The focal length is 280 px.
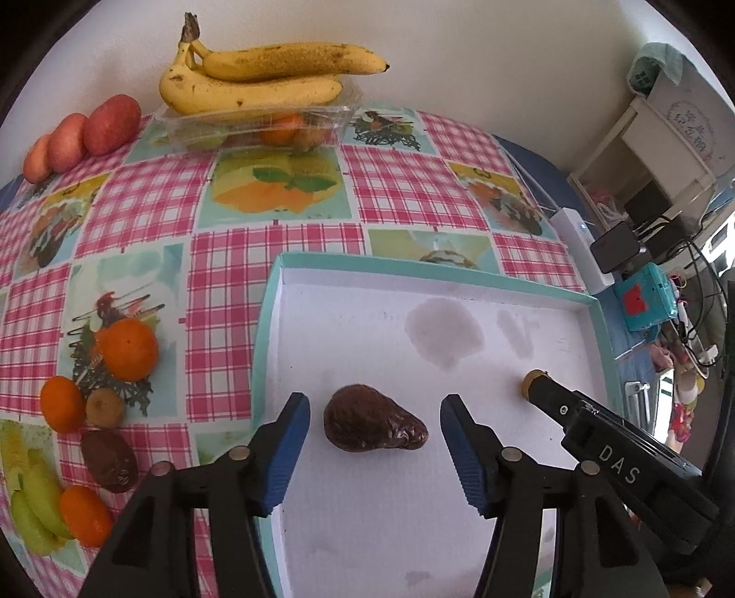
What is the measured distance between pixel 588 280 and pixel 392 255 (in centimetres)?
25.7

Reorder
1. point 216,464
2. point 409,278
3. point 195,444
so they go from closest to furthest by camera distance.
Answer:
point 216,464, point 195,444, point 409,278

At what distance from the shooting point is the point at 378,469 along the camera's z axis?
0.140m

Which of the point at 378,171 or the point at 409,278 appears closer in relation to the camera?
the point at 409,278

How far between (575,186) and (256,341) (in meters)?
0.634

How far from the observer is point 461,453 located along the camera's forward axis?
0.085m

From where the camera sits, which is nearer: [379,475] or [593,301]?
[379,475]

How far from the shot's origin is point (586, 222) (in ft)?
1.158

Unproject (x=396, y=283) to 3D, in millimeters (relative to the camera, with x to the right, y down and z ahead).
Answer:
(15, -26, 176)

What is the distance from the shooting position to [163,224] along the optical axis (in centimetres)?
15.5

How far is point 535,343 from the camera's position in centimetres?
20.4

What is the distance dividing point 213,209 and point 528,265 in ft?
0.893

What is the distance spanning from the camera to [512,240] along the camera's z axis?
23.7cm

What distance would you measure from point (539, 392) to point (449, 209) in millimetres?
166

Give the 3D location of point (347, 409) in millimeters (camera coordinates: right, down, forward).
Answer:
(-11, 39, 124)

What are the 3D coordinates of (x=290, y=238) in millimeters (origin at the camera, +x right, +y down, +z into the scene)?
(-55, -57, 177)

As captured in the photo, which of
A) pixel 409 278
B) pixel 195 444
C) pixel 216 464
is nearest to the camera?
pixel 216 464

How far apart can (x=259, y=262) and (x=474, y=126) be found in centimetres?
40.9

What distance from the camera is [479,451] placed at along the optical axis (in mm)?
75

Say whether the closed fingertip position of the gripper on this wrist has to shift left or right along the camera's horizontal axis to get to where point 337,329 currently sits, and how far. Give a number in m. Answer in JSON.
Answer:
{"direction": "left", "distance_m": 0.020}

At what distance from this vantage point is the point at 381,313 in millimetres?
176

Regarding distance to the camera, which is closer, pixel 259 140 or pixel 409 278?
pixel 409 278

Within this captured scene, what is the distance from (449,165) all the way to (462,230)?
0.381ft

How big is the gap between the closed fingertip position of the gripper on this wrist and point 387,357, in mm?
40

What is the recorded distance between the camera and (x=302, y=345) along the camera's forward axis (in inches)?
6.12

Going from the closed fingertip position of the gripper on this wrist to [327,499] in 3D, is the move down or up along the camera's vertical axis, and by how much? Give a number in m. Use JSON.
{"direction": "down", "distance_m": 0.058}

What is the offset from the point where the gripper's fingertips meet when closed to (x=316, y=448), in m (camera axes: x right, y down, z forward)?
(-0.029, 0.031, 0.006)
